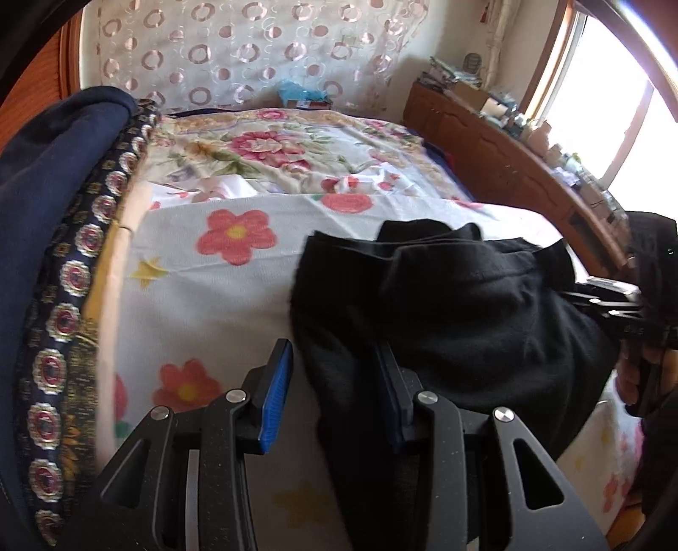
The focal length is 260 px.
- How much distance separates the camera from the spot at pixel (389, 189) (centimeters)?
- Approx. 74.2 centimeters
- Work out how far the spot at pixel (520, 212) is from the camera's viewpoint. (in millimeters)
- Approx. 310 millimeters
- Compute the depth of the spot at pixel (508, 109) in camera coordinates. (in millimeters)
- Approx. 1176 millimeters
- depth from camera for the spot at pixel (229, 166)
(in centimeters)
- Approx. 66.1 centimeters
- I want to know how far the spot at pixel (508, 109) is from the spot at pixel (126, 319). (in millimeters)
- Approx. 2082 millimeters
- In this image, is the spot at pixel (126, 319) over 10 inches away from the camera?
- No
